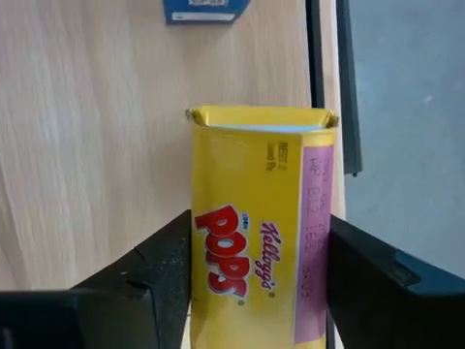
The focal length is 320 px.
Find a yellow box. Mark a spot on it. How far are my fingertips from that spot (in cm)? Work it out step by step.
Where the fingertips would meet: pixel (263, 226), depth: about 10.9 cm
Yellow box: pixel (258, 246), depth: about 8.2 cm
Ahead = object depth - fingertip depth = 8.2 - 10.9 = -2.7 cm
Right of the fingertips: about -0.4 cm
Down from the fingertips: about 0.1 cm
Distance = sqrt(ahead^2 + right^2 + down^2) = sqrt((-2.7)^2 + (-0.4)^2 + 0.1^2) = 2.7 cm
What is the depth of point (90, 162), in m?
0.19
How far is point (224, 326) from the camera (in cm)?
8.6
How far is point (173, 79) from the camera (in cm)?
19.3
